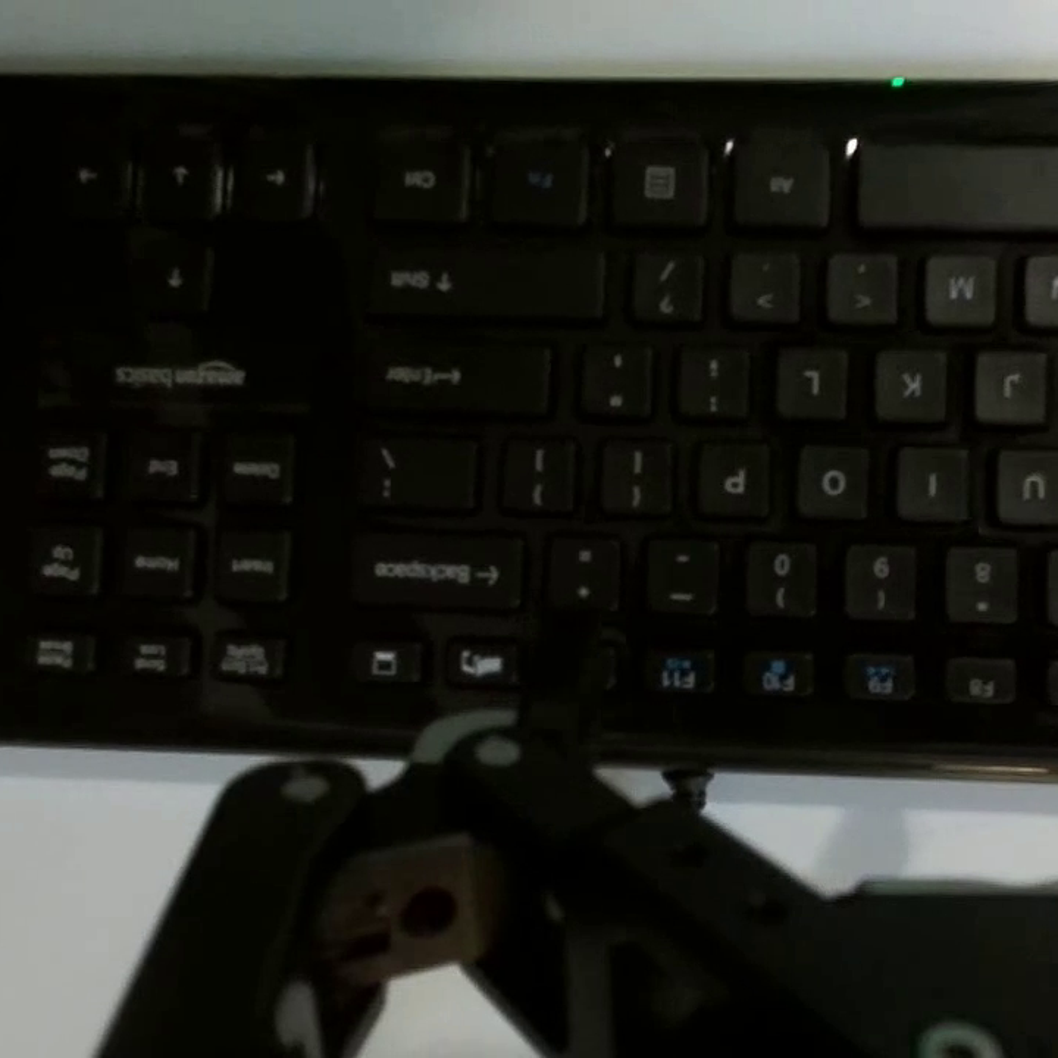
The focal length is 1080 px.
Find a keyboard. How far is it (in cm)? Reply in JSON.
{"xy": [284, 387], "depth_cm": 21.5}
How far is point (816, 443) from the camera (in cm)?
20.9
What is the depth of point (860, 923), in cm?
8.2
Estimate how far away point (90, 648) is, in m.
0.212
